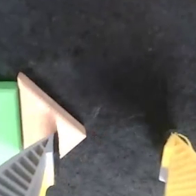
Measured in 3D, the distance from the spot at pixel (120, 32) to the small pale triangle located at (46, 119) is 0.042 m.
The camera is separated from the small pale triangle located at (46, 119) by 0.115 m.
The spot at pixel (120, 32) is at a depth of 0.109 m.
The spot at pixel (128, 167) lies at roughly 0.132 m from the camera.
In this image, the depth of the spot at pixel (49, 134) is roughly 0.118 m.
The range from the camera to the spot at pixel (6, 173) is 0.100 m.
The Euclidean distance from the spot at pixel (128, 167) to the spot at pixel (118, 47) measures 0.052 m.
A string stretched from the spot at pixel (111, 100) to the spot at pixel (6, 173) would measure 0.046 m.
